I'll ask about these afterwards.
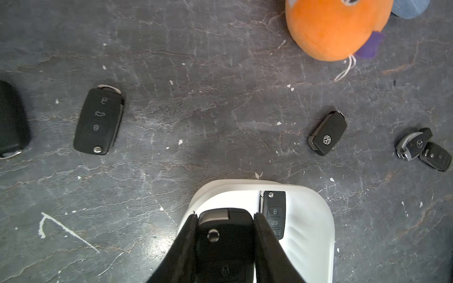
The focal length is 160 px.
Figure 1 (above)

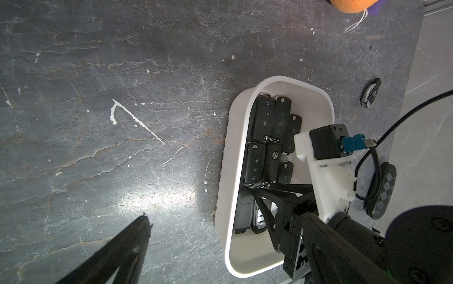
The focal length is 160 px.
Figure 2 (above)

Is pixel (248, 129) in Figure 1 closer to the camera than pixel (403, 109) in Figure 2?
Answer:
yep
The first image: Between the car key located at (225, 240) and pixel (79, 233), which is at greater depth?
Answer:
pixel (79, 233)
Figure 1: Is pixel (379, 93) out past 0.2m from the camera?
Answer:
yep
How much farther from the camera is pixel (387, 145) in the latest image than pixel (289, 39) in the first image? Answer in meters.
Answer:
0.273m
